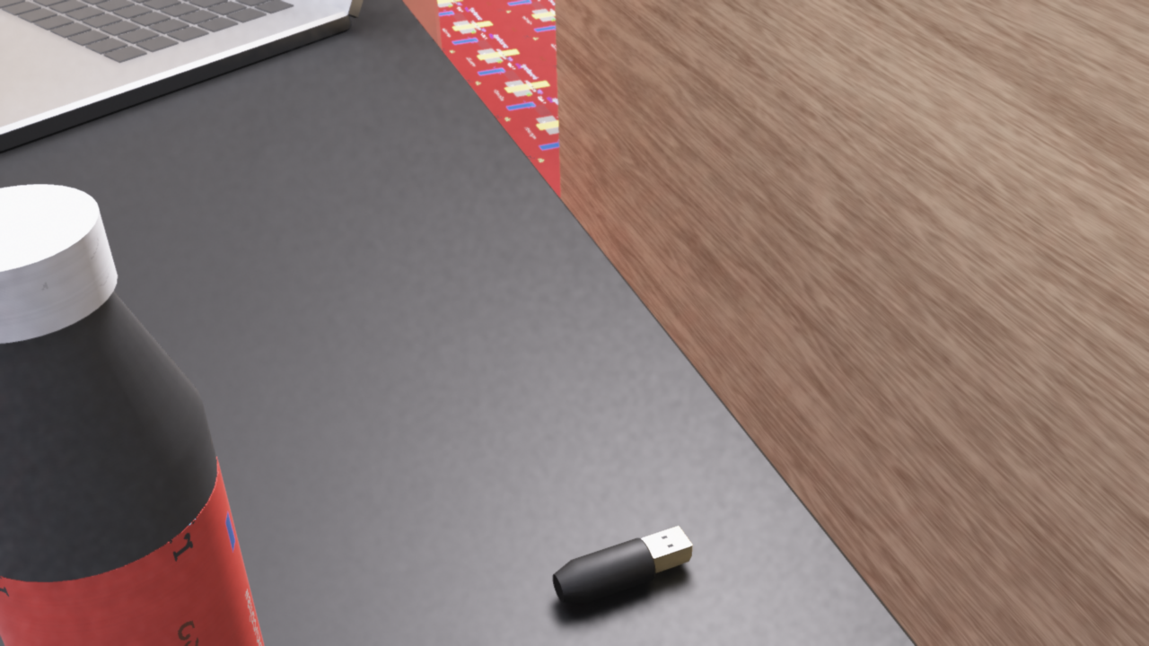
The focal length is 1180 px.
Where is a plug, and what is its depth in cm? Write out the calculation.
Position in the image: (620, 566)
Endpoints: (554, 589), (691, 543)
Apparent size = √((691 − 554)² + (589 − 543)²) = 145 px
Physical size ≈ 3.9 cm
Distance from the camera = focal length × physical size ÷ apparent size = 1180 × 3.9 ÷ 145 = 31.7 cm
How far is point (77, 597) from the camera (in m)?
0.209
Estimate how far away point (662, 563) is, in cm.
31.6
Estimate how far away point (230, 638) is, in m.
0.238
